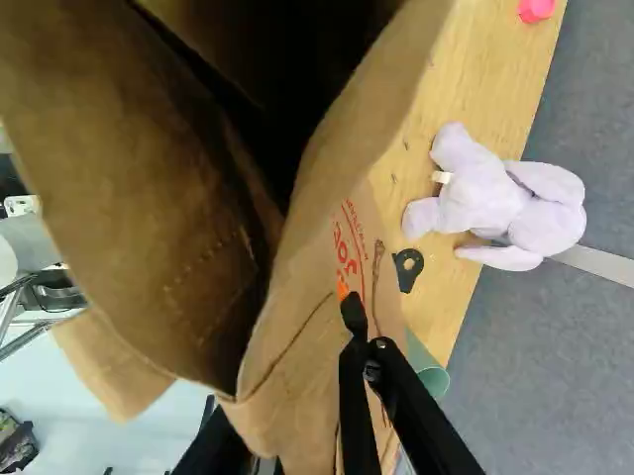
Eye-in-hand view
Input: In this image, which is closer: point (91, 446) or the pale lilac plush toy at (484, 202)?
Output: the pale lilac plush toy at (484, 202)
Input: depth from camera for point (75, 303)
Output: 656 millimeters
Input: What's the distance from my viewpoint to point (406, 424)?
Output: 97 millimeters
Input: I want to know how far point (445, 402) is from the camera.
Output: 705 millimeters
